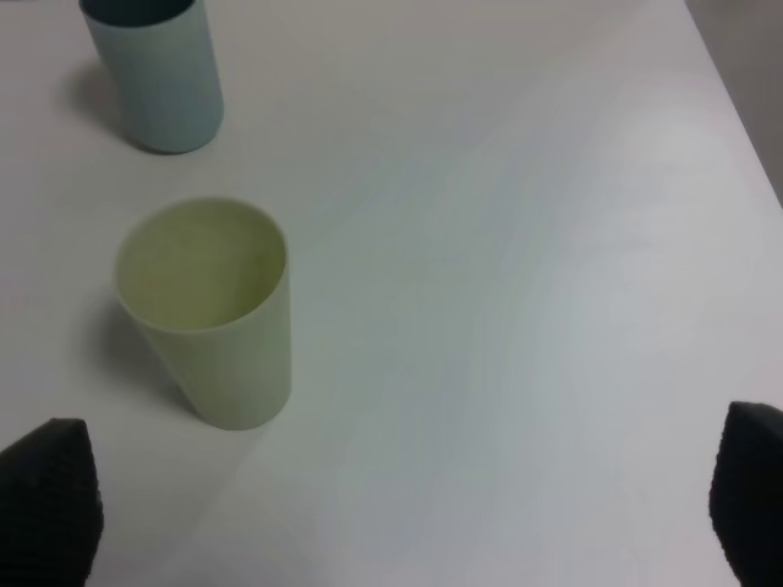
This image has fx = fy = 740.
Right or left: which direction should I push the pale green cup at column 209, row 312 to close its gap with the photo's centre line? right
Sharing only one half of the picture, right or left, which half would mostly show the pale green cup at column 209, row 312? left
